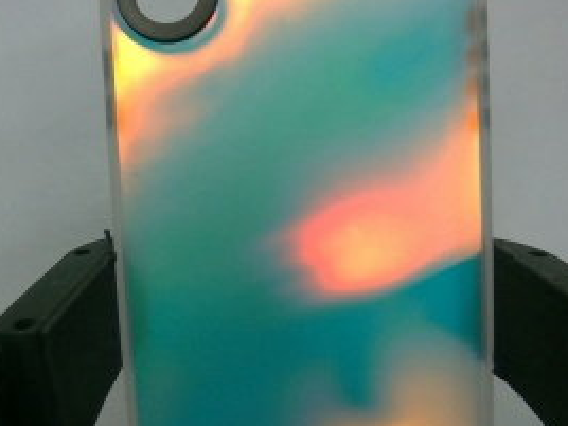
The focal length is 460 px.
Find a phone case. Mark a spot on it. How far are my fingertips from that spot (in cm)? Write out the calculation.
Where the fingertips would meet: pixel (304, 261), depth ~ 11.4 cm
Phone case: pixel (299, 181), depth ~ 7.5 cm
Ahead = object depth - fingertip depth = 7.5 - 11.4 = -3.9 cm
Right of the fingertips ~ -0.4 cm
Down from the fingertips ~ -1.6 cm
Straight-line distance = sqrt(ahead**2 + right**2 + down**2) = sqrt((-3.9)**2 + (-0.4)**2 + (-1.6)**2) = 4.2 cm
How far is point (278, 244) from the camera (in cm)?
7.6
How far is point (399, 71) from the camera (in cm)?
7.5
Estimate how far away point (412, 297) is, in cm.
7.7
